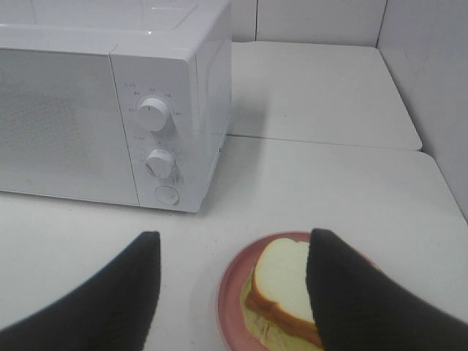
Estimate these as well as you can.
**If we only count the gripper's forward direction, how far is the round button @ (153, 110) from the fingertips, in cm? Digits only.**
32.2

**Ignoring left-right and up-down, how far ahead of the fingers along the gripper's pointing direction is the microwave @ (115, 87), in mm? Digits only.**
344

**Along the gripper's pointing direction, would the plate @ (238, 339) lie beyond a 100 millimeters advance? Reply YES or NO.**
YES.

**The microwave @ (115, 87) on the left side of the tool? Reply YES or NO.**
YES.

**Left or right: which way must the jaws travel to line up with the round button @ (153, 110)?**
left

